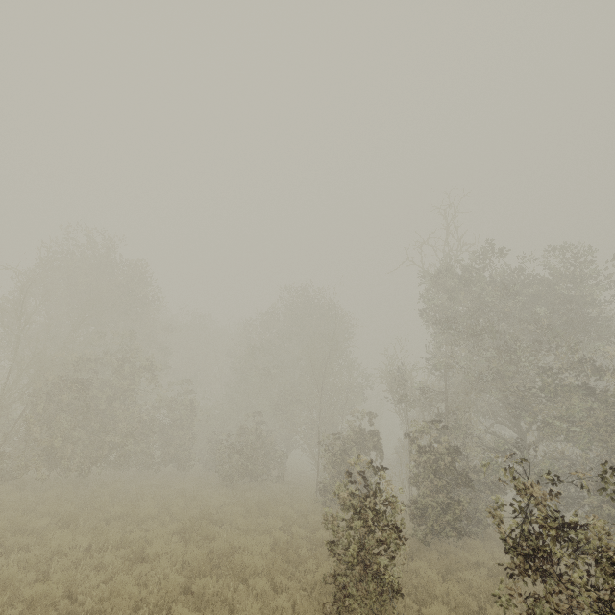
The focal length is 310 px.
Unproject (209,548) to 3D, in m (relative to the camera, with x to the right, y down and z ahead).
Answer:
(-2.79, 6.81, 8.70)

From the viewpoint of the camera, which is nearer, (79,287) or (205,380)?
(79,287)

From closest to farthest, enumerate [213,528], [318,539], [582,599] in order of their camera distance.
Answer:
[582,599] → [213,528] → [318,539]

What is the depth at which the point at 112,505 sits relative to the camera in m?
12.1

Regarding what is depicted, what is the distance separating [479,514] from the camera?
45.1 ft

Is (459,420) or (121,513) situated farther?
(459,420)

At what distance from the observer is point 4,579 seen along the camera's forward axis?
20.5 ft

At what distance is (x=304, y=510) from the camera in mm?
14234

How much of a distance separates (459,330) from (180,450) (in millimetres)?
18190

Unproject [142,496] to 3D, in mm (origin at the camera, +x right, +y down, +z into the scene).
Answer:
(-7306, 8371, 13633)

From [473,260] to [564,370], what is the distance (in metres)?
7.40

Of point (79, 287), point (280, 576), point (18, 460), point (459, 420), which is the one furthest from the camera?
point (79, 287)

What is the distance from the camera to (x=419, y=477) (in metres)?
12.1

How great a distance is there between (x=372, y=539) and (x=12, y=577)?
24.5 feet

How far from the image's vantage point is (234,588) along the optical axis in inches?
283

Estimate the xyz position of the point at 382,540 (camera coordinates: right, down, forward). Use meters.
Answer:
(1.41, 4.36, 5.75)

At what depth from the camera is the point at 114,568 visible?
724 cm

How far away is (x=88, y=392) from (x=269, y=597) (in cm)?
1378

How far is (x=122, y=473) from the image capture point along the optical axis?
56.5ft

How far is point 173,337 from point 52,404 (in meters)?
20.4

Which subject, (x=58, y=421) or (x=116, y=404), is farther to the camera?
(x=116, y=404)

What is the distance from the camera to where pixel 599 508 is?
11625 millimetres

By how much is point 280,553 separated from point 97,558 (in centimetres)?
482
